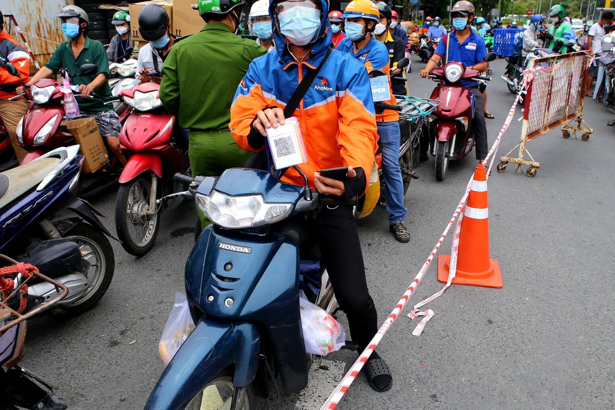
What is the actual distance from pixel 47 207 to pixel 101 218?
2008 millimetres

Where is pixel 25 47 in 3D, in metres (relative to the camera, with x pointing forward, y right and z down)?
(6.19, -3.38, -1.89)

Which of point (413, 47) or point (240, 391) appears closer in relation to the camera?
point (240, 391)

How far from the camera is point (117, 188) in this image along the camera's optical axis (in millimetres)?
6053

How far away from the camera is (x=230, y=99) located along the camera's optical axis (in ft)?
11.6

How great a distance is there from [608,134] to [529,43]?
14.3 feet

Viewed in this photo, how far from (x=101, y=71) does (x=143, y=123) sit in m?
1.58

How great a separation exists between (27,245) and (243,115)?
1.75 m

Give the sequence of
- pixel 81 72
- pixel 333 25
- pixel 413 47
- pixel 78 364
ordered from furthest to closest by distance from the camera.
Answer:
1. pixel 413 47
2. pixel 333 25
3. pixel 81 72
4. pixel 78 364

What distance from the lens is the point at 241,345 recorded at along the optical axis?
1836 mm

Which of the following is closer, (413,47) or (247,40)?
(247,40)

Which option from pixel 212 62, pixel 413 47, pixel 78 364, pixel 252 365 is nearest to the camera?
pixel 252 365

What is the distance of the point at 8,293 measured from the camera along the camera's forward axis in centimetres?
205

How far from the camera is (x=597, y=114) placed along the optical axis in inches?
411

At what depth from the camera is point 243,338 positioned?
1842 millimetres

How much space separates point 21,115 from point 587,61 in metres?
7.41

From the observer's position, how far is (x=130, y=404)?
2590 mm

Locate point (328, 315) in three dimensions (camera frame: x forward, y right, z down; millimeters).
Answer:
(2220, 92, 486)

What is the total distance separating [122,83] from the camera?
478cm

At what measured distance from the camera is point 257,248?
6.27 ft

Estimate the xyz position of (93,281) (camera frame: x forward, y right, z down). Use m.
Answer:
(3.45, -1.45, 0.52)

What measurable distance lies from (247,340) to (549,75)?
5.92 meters

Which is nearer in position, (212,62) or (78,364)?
(78,364)
